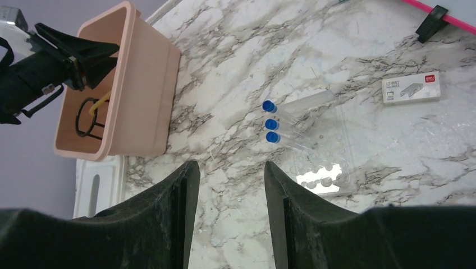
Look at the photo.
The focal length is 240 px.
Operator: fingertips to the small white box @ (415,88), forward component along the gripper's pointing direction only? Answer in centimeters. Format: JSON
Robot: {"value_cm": 13.7}
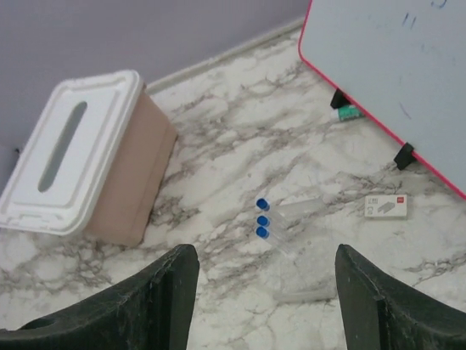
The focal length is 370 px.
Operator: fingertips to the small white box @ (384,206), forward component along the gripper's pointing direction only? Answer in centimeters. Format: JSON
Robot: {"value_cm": 23.5}
